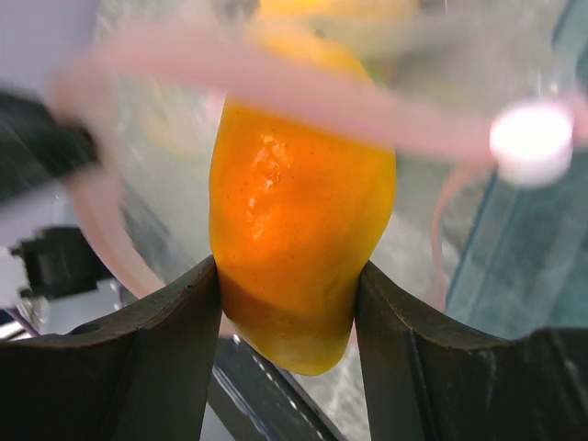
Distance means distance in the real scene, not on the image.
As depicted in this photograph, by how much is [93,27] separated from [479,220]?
2.024 feet

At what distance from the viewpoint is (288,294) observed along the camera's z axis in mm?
116

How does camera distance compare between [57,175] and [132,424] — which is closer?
[132,424]

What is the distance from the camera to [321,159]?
10.3cm

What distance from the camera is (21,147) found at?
3.46 inches

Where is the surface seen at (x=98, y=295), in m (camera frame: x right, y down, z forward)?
(-0.359, 0.136, 0.634)

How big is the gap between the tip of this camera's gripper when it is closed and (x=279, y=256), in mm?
40

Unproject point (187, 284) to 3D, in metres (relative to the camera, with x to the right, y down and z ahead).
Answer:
(-0.034, 0.020, 0.108)

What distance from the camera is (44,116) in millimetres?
92

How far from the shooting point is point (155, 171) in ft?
1.60

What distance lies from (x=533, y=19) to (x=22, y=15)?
25.11 inches

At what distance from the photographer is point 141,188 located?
515 millimetres

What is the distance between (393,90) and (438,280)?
147 mm

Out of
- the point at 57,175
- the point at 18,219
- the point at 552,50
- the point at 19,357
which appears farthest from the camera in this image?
the point at 18,219

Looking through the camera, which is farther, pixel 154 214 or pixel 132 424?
pixel 154 214

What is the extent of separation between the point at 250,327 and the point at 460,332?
0.255 ft

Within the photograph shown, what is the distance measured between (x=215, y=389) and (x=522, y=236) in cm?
39.1

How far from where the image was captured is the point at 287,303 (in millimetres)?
118

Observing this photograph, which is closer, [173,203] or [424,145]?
[424,145]

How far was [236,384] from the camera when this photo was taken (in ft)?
1.40

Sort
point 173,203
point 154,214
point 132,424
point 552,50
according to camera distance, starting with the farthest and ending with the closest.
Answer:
1. point 154,214
2. point 173,203
3. point 552,50
4. point 132,424

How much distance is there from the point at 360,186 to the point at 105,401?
0.263ft

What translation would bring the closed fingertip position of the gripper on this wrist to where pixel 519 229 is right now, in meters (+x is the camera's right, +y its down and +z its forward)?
(0.148, -0.012, 0.084)

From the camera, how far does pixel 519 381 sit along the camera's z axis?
3.9cm

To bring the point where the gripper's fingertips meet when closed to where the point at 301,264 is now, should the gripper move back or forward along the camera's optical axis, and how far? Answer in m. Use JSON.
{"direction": "back", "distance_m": 0.038}

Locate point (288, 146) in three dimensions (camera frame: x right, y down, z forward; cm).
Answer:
(-0.4, -2.1, 10.3)

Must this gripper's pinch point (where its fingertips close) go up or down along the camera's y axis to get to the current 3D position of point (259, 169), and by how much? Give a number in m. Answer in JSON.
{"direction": "up", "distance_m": 0.033}
